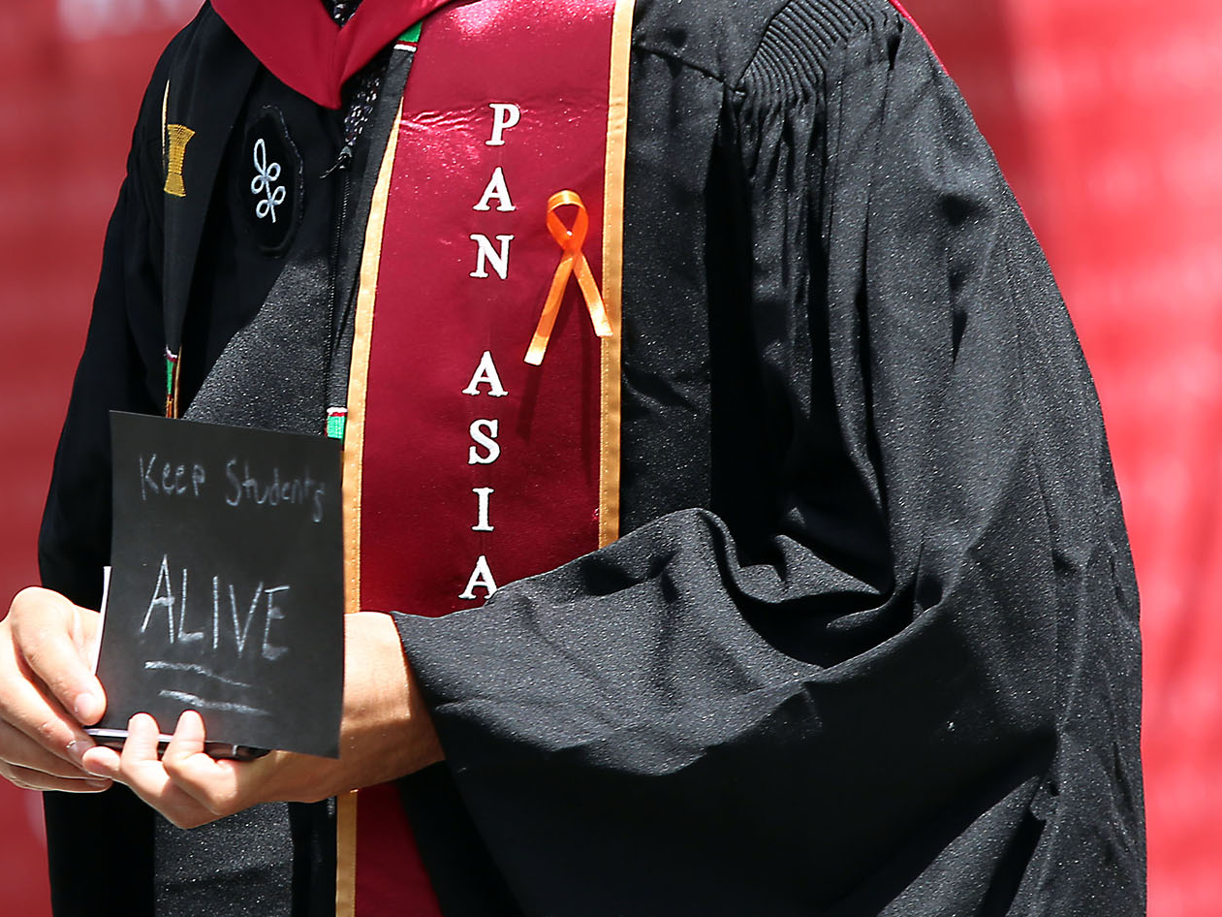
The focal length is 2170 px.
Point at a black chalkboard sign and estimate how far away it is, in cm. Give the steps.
Location: (225, 584)
Edge pixels: (204, 425), (245, 753)
Apparent size = √((245 - 204)² + (753 - 425)²) = 331 px
Real size ≈ 14.7 cm
Depth = focal length · real size / apparent size = 2170 · 14.7 / 331 = 96.4 cm
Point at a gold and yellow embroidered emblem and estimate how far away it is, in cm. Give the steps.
Location: (174, 150)
Edge pixels: (170, 81), (177, 197)
Apparent size = √((177 - 170)² + (197 - 81)²) = 116 px
Real size ≈ 6.6 cm
Depth = focal length · real size / apparent size = 2170 · 6.6 / 116 = 123.5 cm
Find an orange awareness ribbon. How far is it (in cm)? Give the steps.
Location: (565, 272)
Edge pixels: (539, 365), (574, 192)
Apparent size = √((574 - 539)² + (365 - 192)²) = 177 px
Real size ≈ 9.0 cm
Depth = focal length · real size / apparent size = 2170 · 9.0 / 177 = 110.3 cm
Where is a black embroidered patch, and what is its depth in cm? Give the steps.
Location: (271, 182)
Edge pixels: (267, 107), (274, 255)
Apparent size = √((274 - 267)² + (255 - 107)²) = 148 px
Real size ≈ 8.1 cm
Depth = focal length · real size / apparent size = 2170 · 8.1 / 148 = 118.8 cm
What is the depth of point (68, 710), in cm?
101.4
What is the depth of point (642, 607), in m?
1.038
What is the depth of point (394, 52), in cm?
115.2
